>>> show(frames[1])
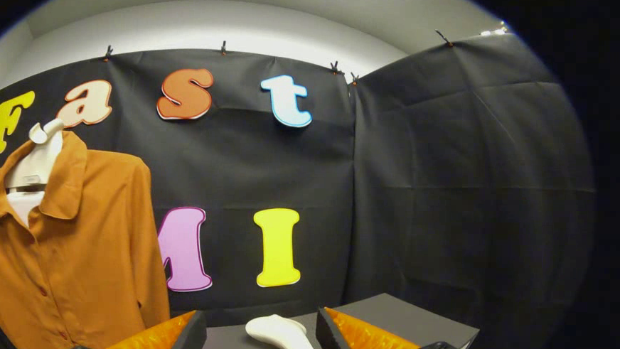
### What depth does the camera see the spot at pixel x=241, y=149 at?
787 millimetres

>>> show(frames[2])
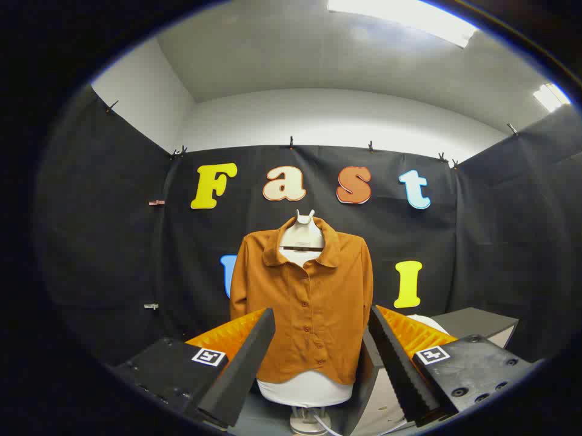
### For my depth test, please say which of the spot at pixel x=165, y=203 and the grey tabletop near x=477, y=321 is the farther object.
The spot at pixel x=165, y=203

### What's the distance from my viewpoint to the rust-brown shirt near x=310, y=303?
527 millimetres

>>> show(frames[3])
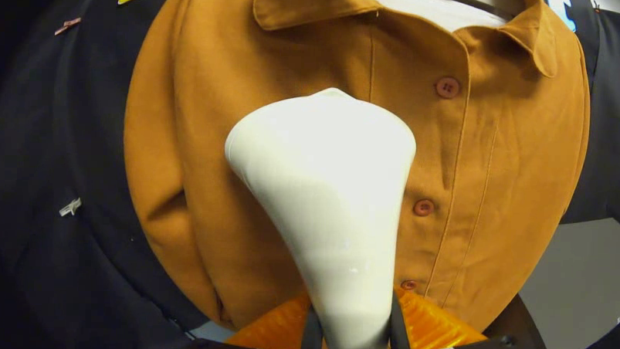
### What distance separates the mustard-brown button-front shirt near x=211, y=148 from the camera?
150 millimetres

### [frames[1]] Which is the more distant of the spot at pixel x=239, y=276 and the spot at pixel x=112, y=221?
The spot at pixel x=239, y=276

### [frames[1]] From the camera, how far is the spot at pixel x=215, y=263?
652 millimetres

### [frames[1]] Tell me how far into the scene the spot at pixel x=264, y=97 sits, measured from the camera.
871 millimetres

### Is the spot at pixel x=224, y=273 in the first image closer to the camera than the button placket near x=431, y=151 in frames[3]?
No

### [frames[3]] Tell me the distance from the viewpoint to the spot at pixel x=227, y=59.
133 millimetres

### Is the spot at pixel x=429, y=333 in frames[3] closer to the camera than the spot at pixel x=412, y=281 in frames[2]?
Yes

